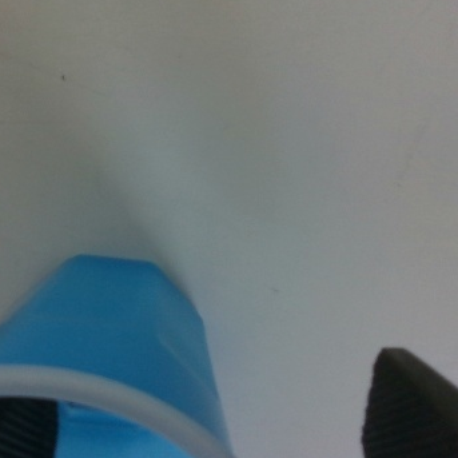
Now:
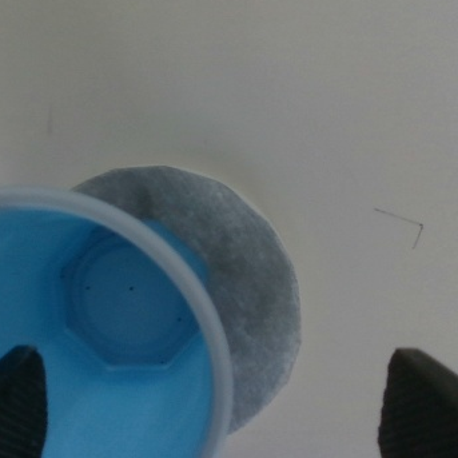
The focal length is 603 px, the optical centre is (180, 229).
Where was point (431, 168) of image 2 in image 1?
out of view
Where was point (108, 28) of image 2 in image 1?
out of view
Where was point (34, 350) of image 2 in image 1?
on the gripper
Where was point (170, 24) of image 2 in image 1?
out of view
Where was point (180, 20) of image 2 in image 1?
out of view
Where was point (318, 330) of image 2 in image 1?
out of view
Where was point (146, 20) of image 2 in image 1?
out of view
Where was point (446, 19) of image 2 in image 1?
out of view
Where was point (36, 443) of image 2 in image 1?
on the gripper
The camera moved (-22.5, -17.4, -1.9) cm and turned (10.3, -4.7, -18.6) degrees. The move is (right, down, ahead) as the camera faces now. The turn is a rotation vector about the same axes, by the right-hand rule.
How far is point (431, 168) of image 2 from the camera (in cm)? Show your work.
Same point in image 1: out of view, so can't triangulate
Estimated depth ≈ 18.0 cm
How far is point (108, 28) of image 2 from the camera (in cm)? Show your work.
Same point in image 1: out of view, so can't triangulate
Estimated depth ≈ 17.9 cm
